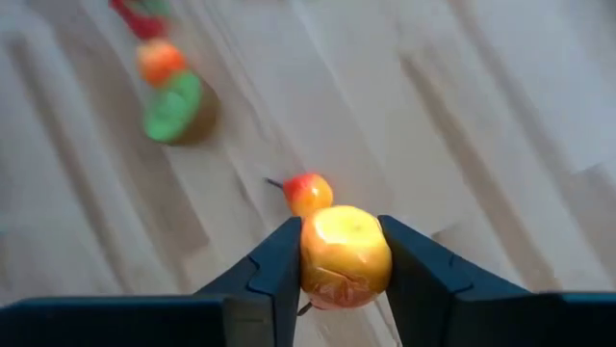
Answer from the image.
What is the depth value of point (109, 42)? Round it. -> about 0.24 m
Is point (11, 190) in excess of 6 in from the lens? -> yes
